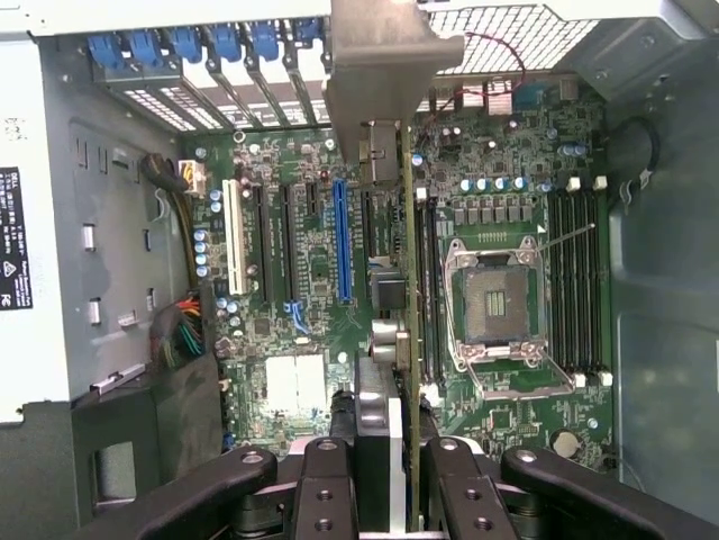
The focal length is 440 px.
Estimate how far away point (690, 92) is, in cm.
24.7
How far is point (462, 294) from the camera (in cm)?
34.3
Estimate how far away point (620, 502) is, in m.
0.082
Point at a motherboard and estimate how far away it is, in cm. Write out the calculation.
Pixel: (298, 239)
Edge pixels: (213, 290), (607, 273)
Size in pixels = √((607 - 213)² + (290 - 273)²) = 394 px
Physical size ≈ 30.5 cm
Depth = focal length · physical size / size in pixels = 440 · 30.5 / 394 = 34.1 cm
